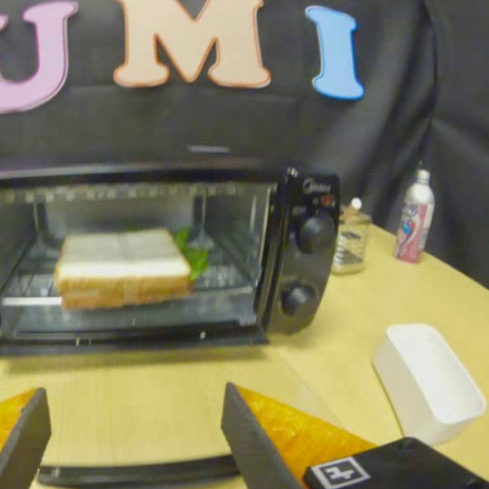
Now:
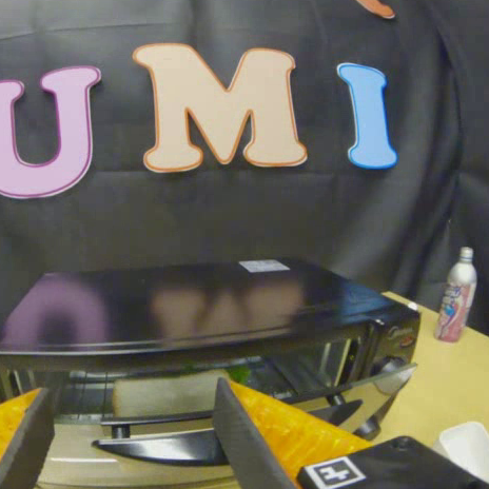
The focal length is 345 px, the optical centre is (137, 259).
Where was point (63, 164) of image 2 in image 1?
[41, 81]
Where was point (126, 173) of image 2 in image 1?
[98, 88]
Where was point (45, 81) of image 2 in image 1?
[27, 14]
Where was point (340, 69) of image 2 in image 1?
[309, 10]
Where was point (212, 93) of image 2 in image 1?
[180, 22]
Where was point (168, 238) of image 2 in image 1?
[134, 147]
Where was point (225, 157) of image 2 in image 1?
[190, 75]
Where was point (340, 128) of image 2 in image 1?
[306, 59]
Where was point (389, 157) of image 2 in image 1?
[355, 90]
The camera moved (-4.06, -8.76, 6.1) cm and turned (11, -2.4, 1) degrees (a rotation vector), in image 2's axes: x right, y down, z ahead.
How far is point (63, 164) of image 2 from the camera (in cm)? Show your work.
In image 1: (41, 81)
Lens distortion: too large to triangulate
Estimated depth: about 64.4 cm
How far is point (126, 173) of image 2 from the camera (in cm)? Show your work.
In image 1: (98, 88)
Lens distortion: too large to triangulate
Estimated depth: about 64.7 cm
